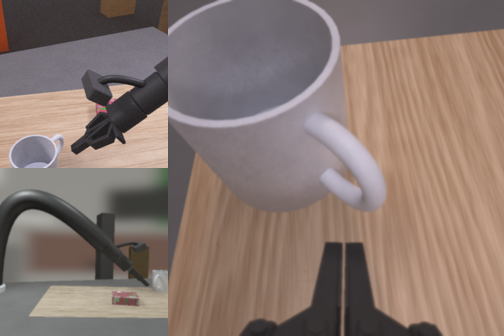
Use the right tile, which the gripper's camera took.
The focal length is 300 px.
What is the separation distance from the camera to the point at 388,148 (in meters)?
0.184

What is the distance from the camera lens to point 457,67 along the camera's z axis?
0.212 metres

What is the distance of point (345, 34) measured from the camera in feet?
0.793

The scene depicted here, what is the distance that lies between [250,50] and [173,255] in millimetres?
117

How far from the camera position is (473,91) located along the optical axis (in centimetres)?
20.0

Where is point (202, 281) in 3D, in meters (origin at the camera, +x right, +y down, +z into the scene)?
(-0.067, 0.057, 0.154)

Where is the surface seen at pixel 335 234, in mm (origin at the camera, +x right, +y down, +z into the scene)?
(0, 35, 160)

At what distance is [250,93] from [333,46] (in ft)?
0.279

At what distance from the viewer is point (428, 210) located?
6.36 inches

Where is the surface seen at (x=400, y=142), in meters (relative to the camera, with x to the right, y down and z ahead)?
(0.039, -0.015, 0.185)

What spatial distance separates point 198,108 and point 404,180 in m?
0.117

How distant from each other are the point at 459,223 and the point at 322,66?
109mm

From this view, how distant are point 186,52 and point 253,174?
0.067m

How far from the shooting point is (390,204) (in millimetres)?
165

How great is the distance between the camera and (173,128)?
207 millimetres

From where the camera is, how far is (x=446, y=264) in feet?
0.482

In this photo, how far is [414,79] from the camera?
210mm
